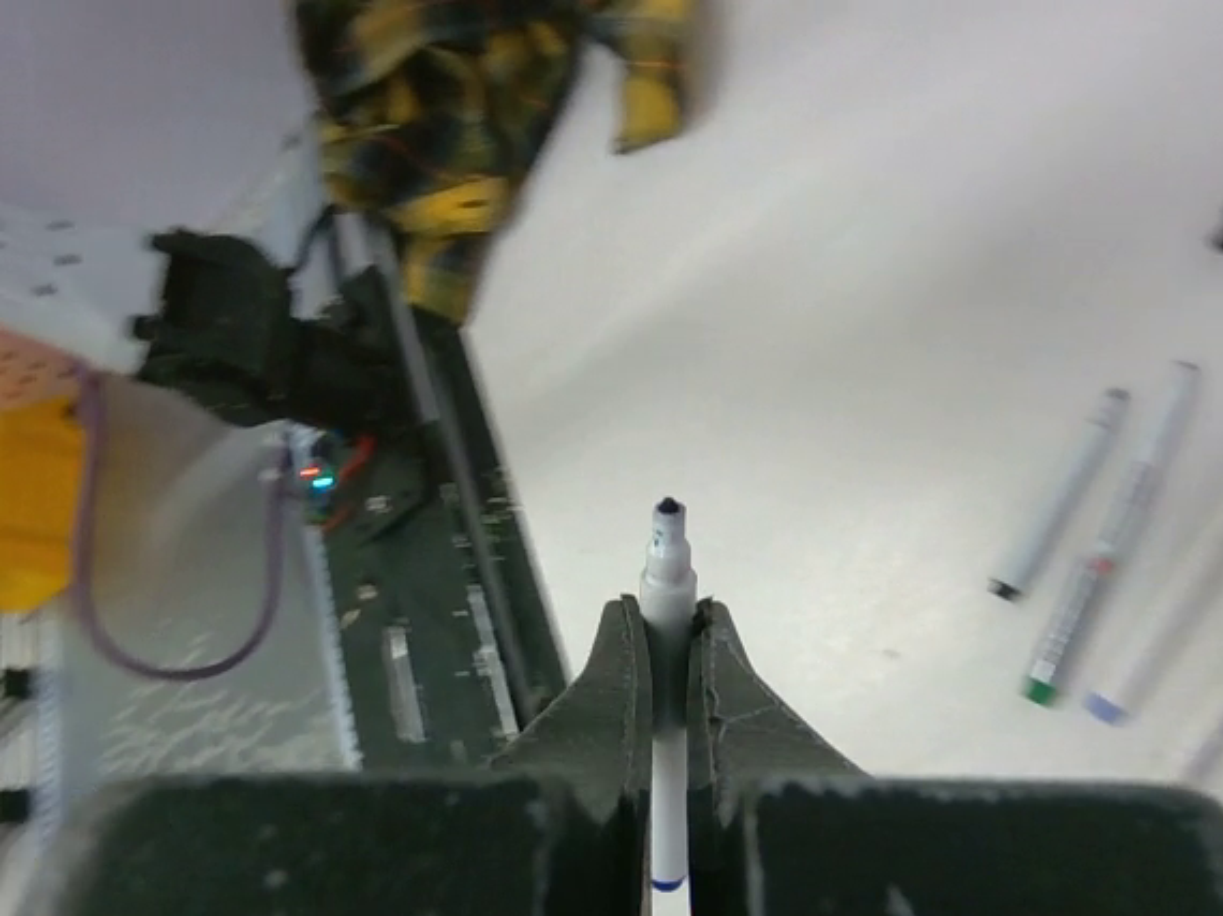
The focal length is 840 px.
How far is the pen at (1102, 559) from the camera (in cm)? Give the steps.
Real size ≈ 13.0 cm
Edge pixels: (1034, 702), (1195, 367)
Apparent size = √((1195 − 1034)² + (702 − 367)²) = 372 px
Distance = focal length × real size / apparent size = 840 × 13.0 / 372 = 29.4 cm
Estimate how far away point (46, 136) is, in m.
0.634
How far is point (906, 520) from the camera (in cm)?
33.8
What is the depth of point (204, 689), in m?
0.579
